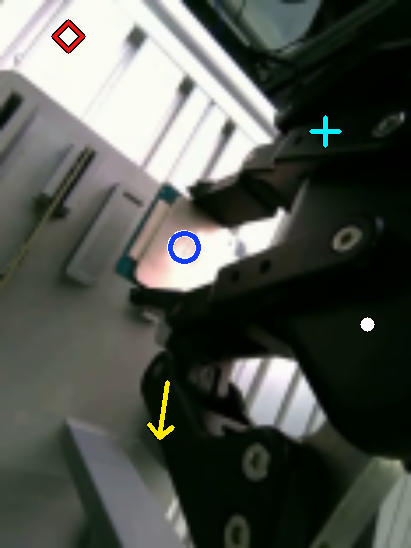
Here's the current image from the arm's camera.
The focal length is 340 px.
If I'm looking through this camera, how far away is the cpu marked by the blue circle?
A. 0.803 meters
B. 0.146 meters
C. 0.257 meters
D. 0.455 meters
B
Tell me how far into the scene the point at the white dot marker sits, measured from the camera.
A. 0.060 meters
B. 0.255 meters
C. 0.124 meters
A
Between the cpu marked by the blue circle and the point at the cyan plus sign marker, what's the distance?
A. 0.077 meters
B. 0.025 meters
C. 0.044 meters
A
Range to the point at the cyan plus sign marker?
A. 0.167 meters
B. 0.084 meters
B
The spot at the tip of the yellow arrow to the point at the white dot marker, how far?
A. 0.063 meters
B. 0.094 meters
A
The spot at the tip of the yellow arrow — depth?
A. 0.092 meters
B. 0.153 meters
A
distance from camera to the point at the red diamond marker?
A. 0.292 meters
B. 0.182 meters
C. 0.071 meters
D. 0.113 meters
B
